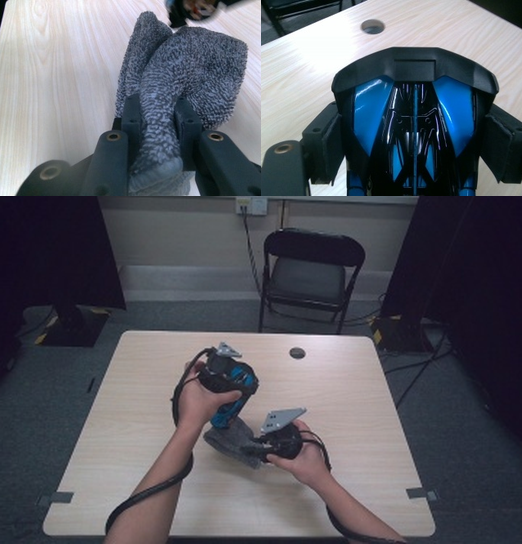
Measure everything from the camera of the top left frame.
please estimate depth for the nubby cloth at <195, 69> 10.2 cm.
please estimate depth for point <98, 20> 28.9 cm.
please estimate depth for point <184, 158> 7.7 cm.
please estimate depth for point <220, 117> 9.6 cm.
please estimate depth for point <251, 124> 15.7 cm.
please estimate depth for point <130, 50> 13.8 cm.
